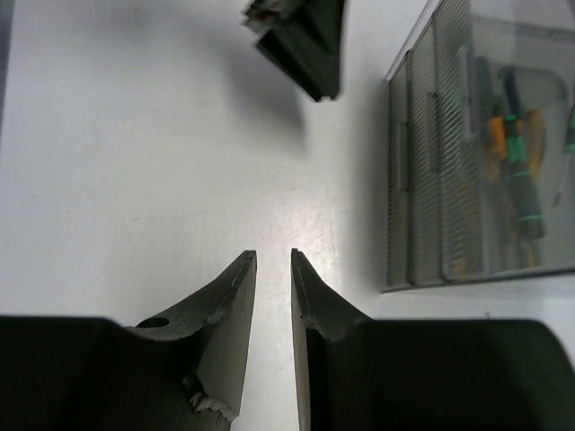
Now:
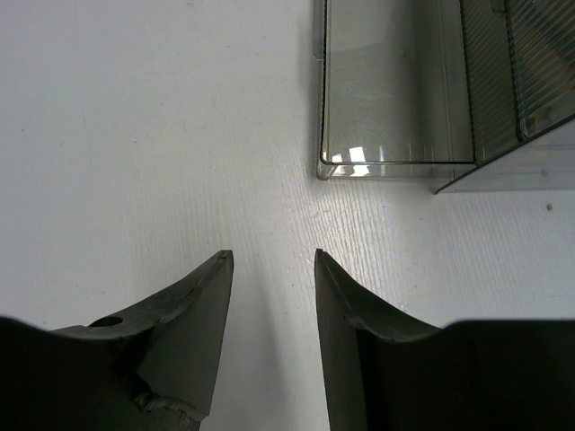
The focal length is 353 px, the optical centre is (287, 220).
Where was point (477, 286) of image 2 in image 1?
hidden
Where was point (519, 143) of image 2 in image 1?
[442, 282]
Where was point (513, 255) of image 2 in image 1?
hidden
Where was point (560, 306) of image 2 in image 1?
hidden
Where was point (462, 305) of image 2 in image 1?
hidden
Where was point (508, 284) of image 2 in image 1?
hidden
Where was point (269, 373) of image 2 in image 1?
out of view
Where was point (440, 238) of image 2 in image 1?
hidden
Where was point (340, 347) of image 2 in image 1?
on the gripper
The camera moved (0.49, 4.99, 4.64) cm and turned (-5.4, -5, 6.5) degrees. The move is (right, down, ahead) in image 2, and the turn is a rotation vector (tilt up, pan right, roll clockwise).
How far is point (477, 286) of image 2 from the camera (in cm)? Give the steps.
Same point in image 1: hidden, so can't triangulate
Depth by eye ~ 29.0 cm
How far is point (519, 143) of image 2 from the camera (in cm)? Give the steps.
Same point in image 1: (442, 282)
Lens distortion: small
Without the rotation = (442, 282) rotated by (5.4, 5, -6.5) degrees = (483, 230)
Shift in y = 230 - 143 = 87 px
Pixels from centre = 230 - 220 = 10 px
Depth = (focal length * move down - pixels from centre * move ahead) / shift = (353 * 4.99 - 10 * 4.64) / 87 = (1761.47 - 46.4) / 87 = 1715.07 / 87 = 19.7 cm
